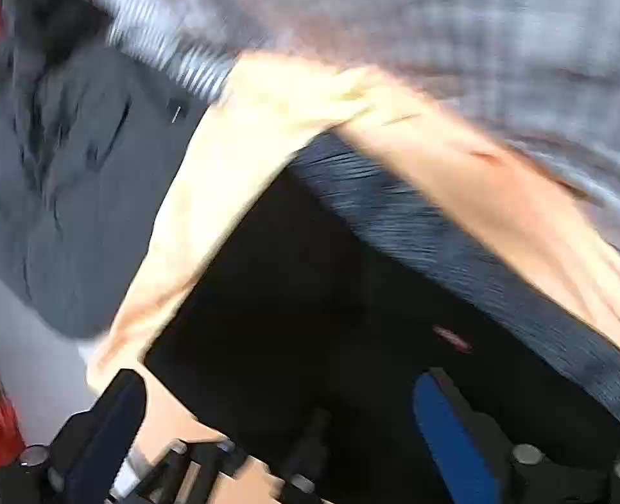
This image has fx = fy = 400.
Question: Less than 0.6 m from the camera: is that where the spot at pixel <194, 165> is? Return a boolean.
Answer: True

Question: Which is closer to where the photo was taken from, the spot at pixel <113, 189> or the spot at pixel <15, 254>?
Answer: spot at pixel <113, 189>

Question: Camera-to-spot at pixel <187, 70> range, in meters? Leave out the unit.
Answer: 0.360

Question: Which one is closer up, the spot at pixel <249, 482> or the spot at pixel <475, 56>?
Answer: spot at pixel <475, 56>

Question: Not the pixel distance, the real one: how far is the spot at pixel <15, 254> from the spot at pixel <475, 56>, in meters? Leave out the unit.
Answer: 0.630

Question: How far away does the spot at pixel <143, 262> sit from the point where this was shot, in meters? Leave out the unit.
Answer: 0.353

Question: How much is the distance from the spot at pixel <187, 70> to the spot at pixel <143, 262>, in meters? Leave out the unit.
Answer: 0.199

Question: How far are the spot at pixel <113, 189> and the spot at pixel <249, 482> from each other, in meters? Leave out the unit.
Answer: 0.343

